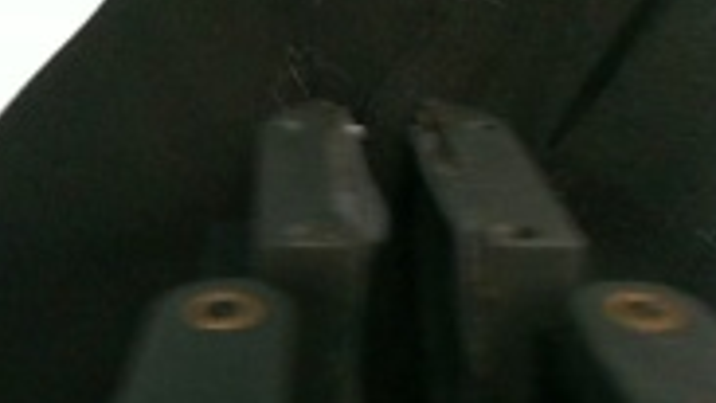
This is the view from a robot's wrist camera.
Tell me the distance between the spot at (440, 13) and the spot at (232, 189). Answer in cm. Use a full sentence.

The estimated distance from the spot at (232, 189) to the spot at (440, 13) is 3.6 cm.

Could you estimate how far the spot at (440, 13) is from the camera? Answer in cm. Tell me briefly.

The camera depth at the spot at (440, 13) is 11.2 cm.

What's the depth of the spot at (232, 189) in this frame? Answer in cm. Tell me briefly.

The depth of the spot at (232, 189) is 10.3 cm.

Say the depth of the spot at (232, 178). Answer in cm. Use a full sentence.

The camera is separated from the spot at (232, 178) by 10.4 cm.

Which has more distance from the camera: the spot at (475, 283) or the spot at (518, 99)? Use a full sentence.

Given the spot at (518, 99) and the spot at (475, 283), the farther one from the lens is the spot at (518, 99).

